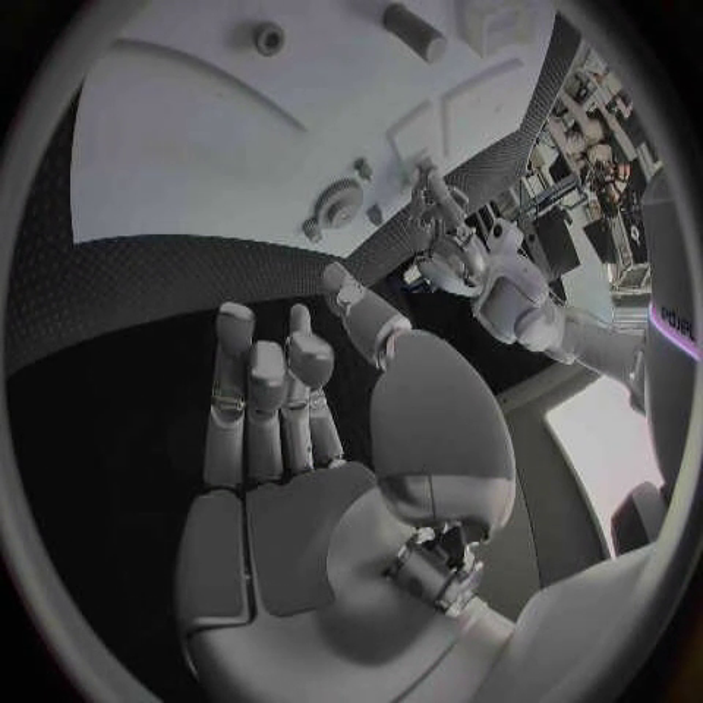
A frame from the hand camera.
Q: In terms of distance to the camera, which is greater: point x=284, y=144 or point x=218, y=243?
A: Point x=218, y=243
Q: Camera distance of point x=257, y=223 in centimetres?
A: 16.9 cm
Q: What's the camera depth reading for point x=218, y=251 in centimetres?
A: 17.0 cm
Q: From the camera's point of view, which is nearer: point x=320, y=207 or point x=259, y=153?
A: Point x=259, y=153
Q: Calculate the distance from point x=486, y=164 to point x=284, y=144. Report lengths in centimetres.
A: 39.7 cm
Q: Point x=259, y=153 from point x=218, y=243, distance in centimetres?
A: 8.9 cm
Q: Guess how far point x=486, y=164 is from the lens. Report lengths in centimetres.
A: 26.4 cm
